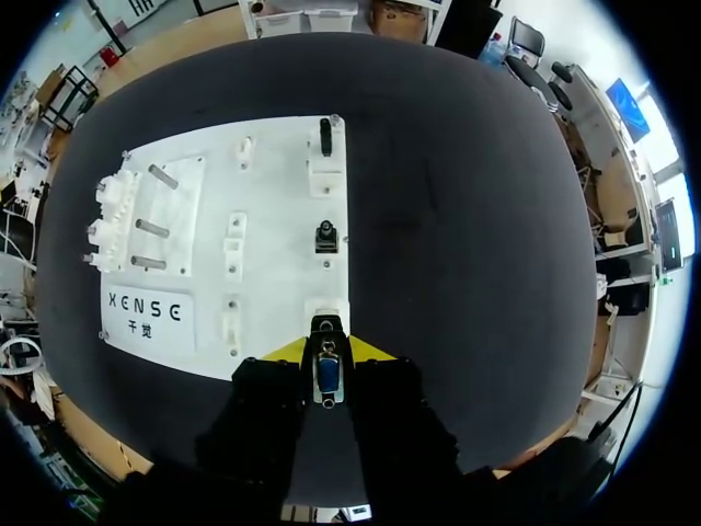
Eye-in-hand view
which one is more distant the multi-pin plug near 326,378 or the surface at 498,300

the surface at 498,300

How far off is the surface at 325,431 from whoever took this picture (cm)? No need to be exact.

approximately 17 centimetres

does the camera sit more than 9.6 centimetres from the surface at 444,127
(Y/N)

Y

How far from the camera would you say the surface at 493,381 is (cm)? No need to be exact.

approximately 18 centimetres

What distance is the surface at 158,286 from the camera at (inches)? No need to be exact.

approximately 7 inches

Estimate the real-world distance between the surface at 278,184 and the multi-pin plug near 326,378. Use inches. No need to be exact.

approximately 6 inches

